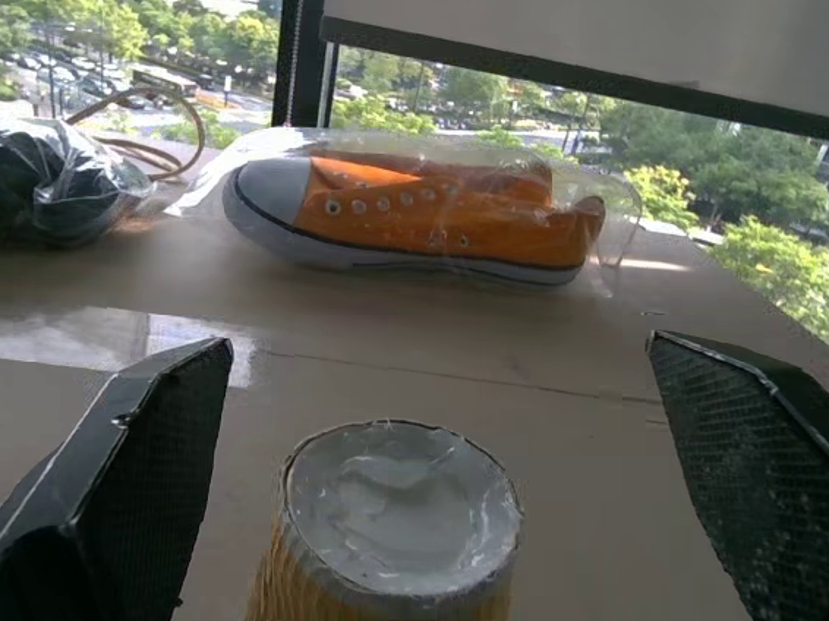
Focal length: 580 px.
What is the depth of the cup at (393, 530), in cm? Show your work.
Physical size ≈ 4.9 cm
Endpoints: (273, 530), (520, 530)
Size in the image = 520 - 273 = 247 px
Depth = focal length × physical size / size in the image = 580 × 4.9 / 247 = 11.5 cm
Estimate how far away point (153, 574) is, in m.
0.069
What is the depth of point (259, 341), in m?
0.299
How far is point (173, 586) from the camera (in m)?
0.074
